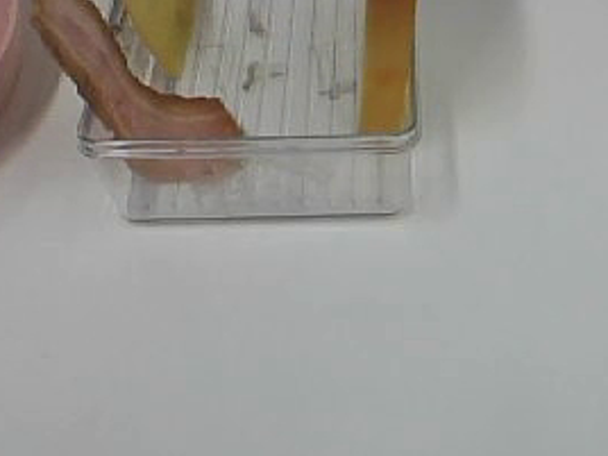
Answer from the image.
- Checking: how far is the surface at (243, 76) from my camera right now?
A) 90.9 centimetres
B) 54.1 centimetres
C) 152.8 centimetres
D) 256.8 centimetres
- B
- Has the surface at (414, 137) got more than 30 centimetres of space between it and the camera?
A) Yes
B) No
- A
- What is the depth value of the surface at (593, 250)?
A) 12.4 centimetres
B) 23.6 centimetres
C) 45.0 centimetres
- C
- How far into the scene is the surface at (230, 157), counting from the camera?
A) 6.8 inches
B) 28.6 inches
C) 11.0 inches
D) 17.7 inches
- D
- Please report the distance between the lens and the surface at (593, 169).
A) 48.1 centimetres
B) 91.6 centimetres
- A
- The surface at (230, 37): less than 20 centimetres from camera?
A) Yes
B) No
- B
